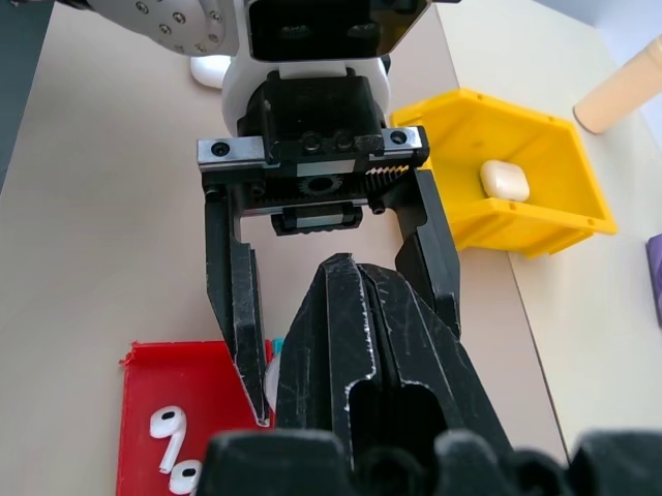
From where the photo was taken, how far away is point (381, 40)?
0.352ft

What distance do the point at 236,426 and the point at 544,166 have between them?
1.147 ft

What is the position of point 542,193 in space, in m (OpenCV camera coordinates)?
(0.203, -0.051, 0.383)

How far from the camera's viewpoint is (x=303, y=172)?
0.430ft

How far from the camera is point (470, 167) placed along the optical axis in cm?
39.6

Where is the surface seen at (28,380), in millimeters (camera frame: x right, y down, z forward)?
(-146, 66, 199)

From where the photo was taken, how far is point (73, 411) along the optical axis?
0.200m

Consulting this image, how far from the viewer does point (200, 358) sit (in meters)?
0.222

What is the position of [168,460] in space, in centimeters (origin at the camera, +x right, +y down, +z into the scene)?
(-7.8, 10.4, 19.9)

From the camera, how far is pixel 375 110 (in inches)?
5.44

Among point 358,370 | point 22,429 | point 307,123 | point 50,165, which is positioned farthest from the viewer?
point 50,165

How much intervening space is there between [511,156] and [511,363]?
0.657 ft

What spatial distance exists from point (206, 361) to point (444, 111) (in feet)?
0.861

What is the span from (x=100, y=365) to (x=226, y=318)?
13.7 centimetres

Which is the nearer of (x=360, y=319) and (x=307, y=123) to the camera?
(x=360, y=319)

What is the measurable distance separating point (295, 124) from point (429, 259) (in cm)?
6.0

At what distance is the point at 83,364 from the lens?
0.210m

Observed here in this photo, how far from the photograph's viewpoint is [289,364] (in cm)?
6.5

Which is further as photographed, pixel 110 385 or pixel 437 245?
pixel 110 385

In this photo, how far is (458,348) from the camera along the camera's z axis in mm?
67

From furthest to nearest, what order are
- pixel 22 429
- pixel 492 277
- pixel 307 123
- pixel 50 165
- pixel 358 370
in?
pixel 492 277 > pixel 50 165 > pixel 22 429 > pixel 307 123 > pixel 358 370

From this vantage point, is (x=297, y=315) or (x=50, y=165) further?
(x=50, y=165)

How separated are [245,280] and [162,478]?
0.143 metres
